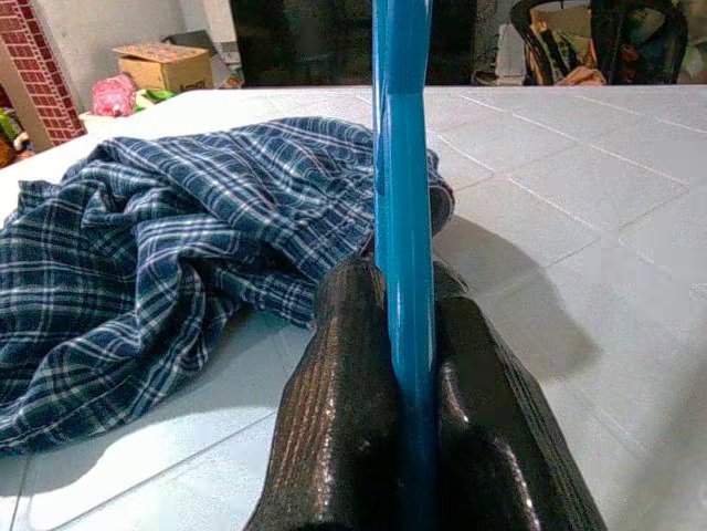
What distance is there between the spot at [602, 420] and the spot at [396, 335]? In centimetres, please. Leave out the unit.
16.4
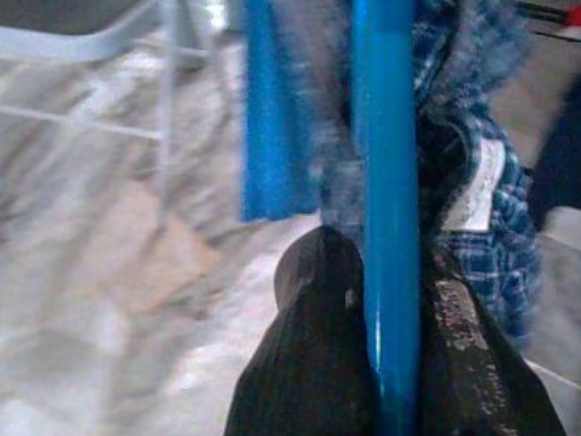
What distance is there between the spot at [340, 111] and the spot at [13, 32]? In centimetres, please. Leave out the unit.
94.6
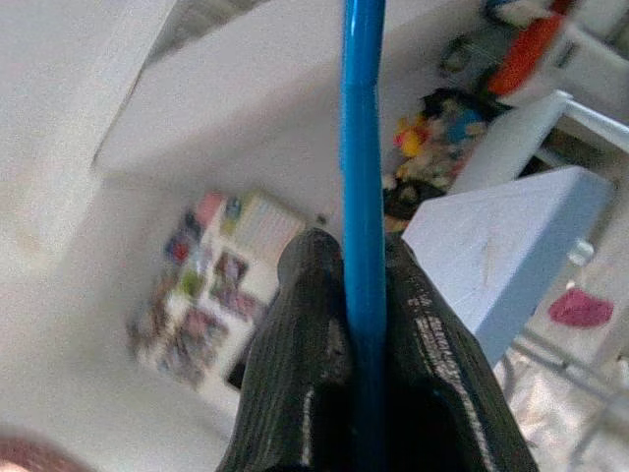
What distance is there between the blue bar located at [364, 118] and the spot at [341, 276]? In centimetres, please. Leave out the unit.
2.8
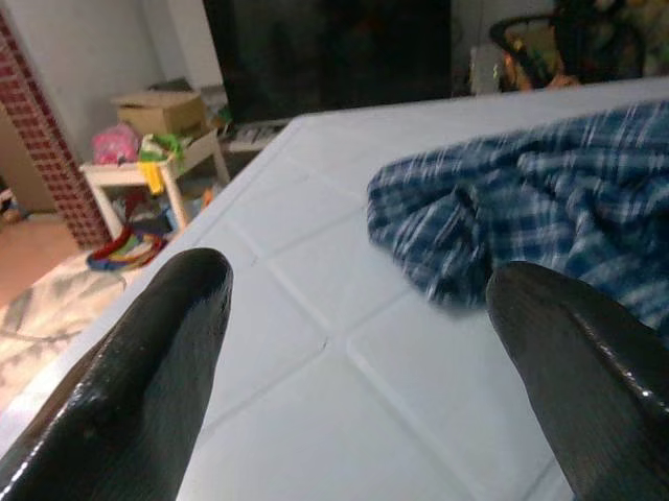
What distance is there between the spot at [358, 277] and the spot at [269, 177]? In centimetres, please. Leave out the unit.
24.3
